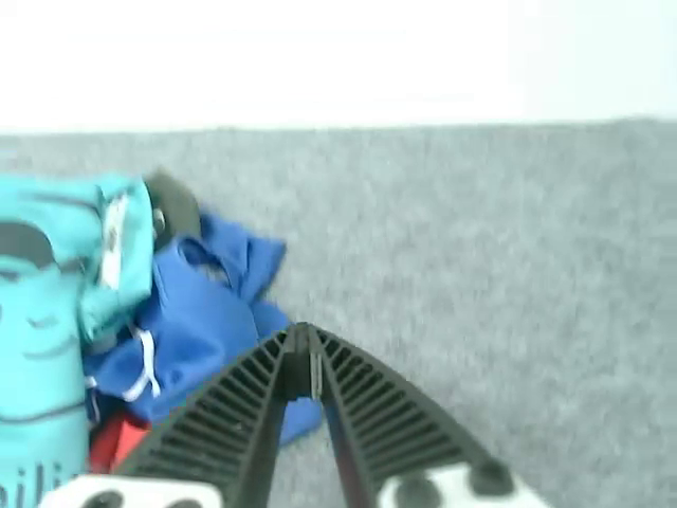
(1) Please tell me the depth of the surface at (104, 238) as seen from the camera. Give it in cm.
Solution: 26.5cm.
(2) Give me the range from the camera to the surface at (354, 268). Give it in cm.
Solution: 34.2cm.
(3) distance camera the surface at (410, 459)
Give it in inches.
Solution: 3.2in.
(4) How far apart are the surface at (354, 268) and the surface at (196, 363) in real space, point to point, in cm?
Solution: 14.7cm.
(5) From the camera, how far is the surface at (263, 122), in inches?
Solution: 19.1in.
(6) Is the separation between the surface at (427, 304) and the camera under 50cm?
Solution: Yes.
